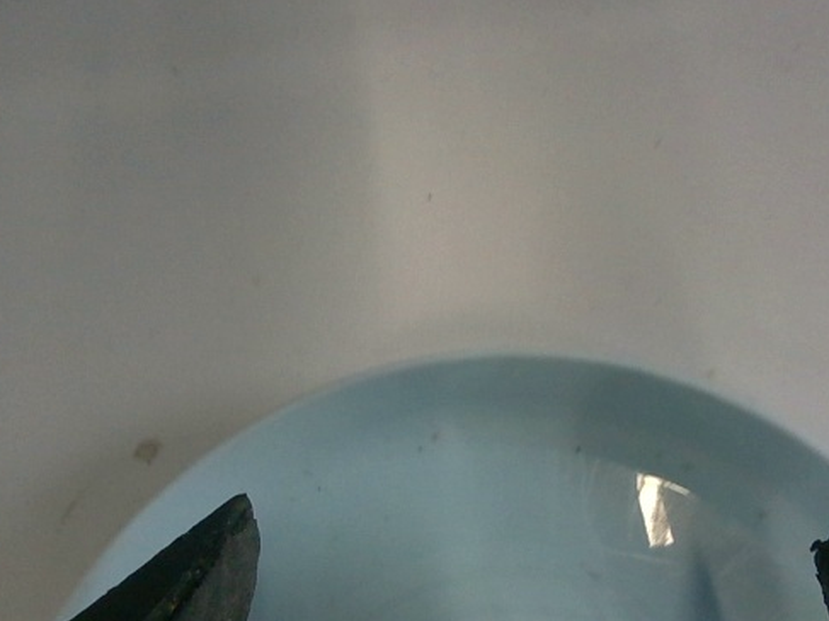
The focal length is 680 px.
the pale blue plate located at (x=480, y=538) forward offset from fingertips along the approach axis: 1.0 inches
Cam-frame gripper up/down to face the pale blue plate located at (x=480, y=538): down
